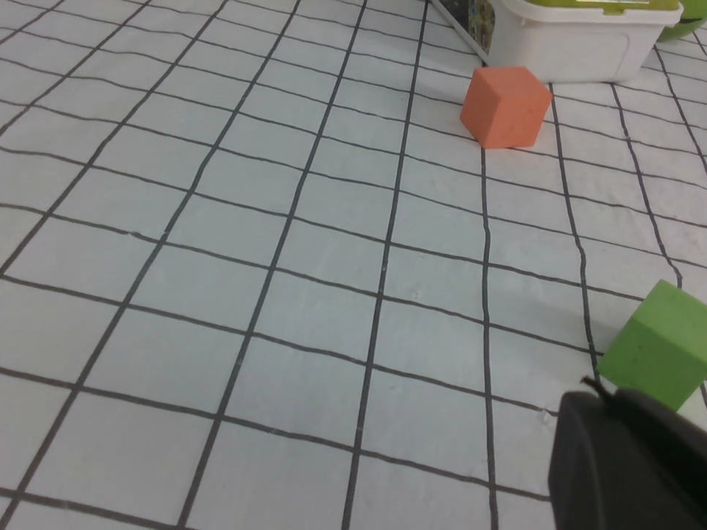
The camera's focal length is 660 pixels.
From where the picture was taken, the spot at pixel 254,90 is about 0.405 meters away.
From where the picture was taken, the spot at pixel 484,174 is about 0.379 meters away.
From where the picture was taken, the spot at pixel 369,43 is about 0.478 meters away.
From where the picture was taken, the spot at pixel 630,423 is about 0.102 meters away.
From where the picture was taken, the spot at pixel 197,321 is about 0.264 meters away.
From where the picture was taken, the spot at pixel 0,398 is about 0.225 meters away.
